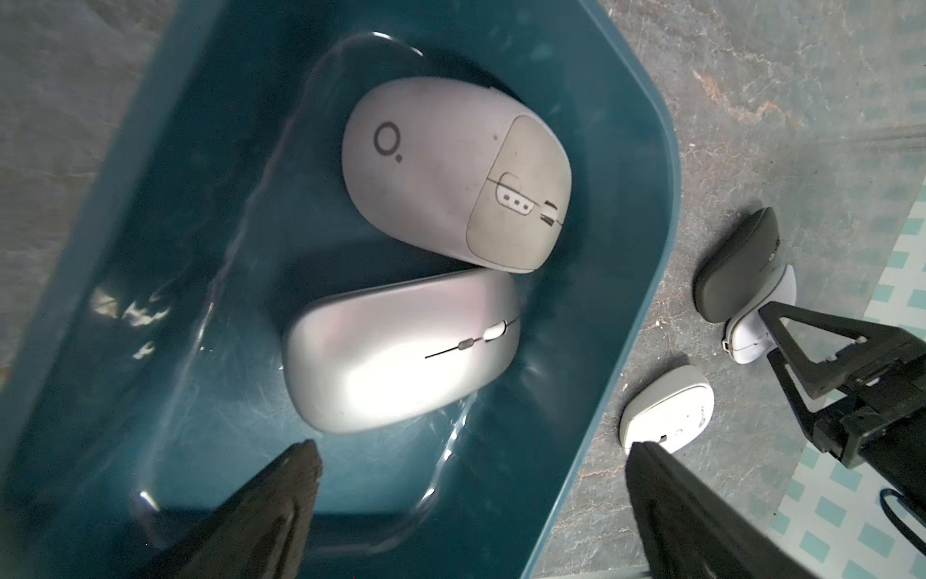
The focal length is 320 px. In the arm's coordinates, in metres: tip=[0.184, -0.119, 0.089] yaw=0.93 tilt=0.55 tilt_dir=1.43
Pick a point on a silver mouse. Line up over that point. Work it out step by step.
Silver mouse: at (390, 351)
Going straight down, the gripper lands at: (412, 383)
Error right in the image ≈ -0.009 m
Error up in the image ≈ 0.015 m
Image right, in the arm's axes = (cos(yaw), sin(yaw)) = (cos(0.93), sin(0.93)) = (0.598, 0.802)
Image up, in the arm's axes = (-sin(yaw), cos(yaw)) = (-0.802, 0.598)
Move = error right × image right + error up × image up = -0.009 × (0.598, 0.802) + 0.015 × (-0.802, 0.598) = (-0.017, 0.002) m
Goal = tip + move = (0.184, -0.119) + (-0.017, 0.002) = (0.167, -0.117) m
Distance to move = √((-0.017)² + 0.002²) = 0.017 m
Already lined up (within 0.02 m)? 0.017 < 0.02, so yes
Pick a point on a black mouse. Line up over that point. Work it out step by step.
Black mouse: at (734, 274)
Going straight down, the gripper lands at: (412, 383)
Error right in the image ≈ 0.274 m
Error up in the image ≈ 0.017 m
Image right, in the arm's axes = (cos(yaw), sin(yaw)) = (cos(0.93), sin(0.93)) = (0.598, 0.802)
Image up, in the arm's axes = (-sin(yaw), cos(yaw)) = (-0.802, 0.598)
Move = error right × image right + error up × image up = 0.274 × (0.598, 0.802) + 0.017 × (-0.802, 0.598) = (0.150, 0.230) m
Goal = tip + move = (0.184, -0.119) + (0.150, 0.230) = (0.334, 0.111) m
Distance to move = √(0.150² + 0.230²) = 0.275 m
Already lined up (within 0.02 m)? 0.275 ≥ 0.02, so no
